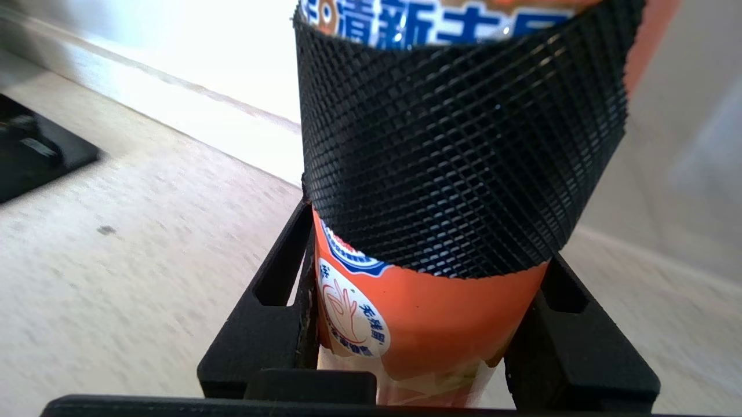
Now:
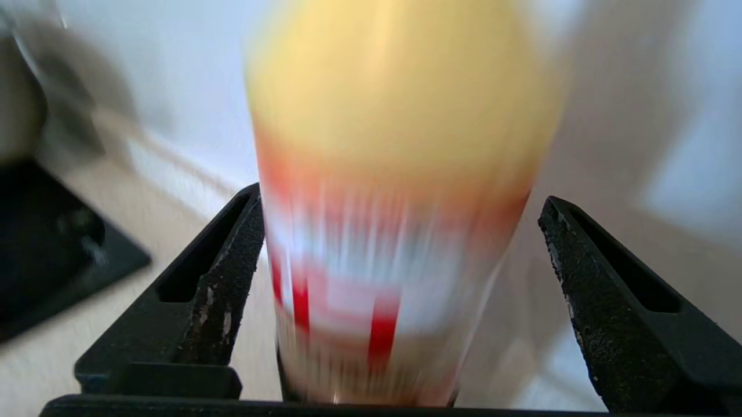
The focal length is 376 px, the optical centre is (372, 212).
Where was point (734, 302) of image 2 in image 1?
[657, 91]
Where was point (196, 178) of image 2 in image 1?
[140, 74]
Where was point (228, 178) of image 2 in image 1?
[173, 69]
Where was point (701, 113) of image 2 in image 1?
out of view
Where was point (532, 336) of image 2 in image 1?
hidden
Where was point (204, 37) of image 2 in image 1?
out of view
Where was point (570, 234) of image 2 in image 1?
on the gripper
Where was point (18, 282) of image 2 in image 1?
out of view
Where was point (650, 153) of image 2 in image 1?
out of view
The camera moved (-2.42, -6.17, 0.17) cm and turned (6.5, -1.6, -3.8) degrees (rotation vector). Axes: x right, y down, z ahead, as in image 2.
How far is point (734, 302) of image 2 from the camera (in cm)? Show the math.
In image 1: (657, 91)
Lens distortion: small
With the camera's turn undone = (657, 91) rotated by (-6.5, 1.6, 3.8) degrees = (672, 154)
Shift in y = 154 − 302 = -148 px
Pixels from centre = 154 − 212 = -58 px
Depth = (focal length × move down − pixels from centre × move ahead) / shift = (376 × (-6.17) − (-58) × 0.17) / (-148) = (-2319.92 − (-9.86)) / (-148) = -2310.06 / (-148) = 15.6 cm
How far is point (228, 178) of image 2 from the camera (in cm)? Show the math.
In image 1: (173, 69)
Lens distortion: small
With the camera's turn undone = (173, 69) rotated by (-6.5, 1.6, 3.8) degrees = (201, 106)
Shift in y = 106 − 178 = -72 px
Pixels from centre = 106 − 212 = -106 px
Depth = (focal length × move down − pixels from centre × move ahead) / shift = (376 × (-6.17) − (-106) × 0.17) / (-72) = (-2319.92 − (-18.02)) / (-72) = -2301.9 / (-72) = 32.0 cm
